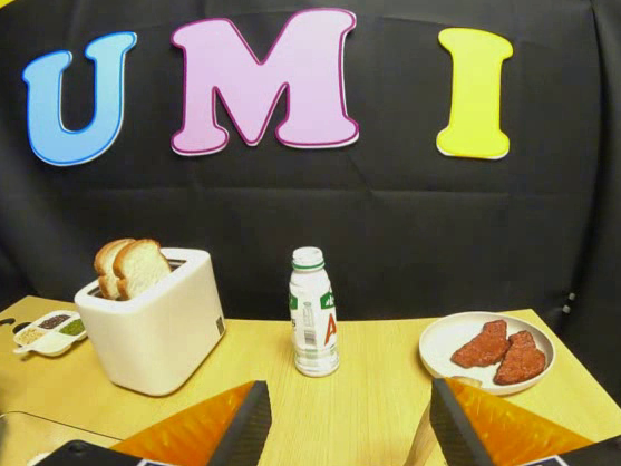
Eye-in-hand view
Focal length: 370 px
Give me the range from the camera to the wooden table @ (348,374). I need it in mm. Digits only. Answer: 482
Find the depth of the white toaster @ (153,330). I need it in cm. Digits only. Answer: 40.9
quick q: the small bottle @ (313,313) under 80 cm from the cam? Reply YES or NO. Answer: YES
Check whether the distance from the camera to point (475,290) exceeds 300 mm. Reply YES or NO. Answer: YES
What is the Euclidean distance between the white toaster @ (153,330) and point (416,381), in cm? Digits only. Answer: 36.2
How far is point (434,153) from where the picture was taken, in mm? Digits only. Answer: 656
